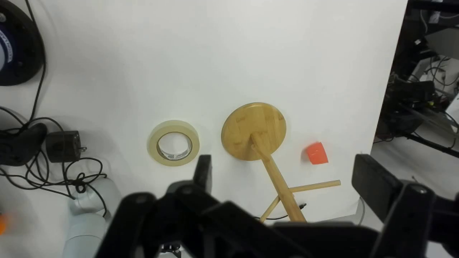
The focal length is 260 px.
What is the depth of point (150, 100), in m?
0.57
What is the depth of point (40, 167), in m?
0.60
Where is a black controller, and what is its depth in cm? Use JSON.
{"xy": [19, 145], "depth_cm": 51.8}
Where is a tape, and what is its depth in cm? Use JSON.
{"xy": [169, 126], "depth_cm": 59.7}
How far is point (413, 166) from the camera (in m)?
1.08
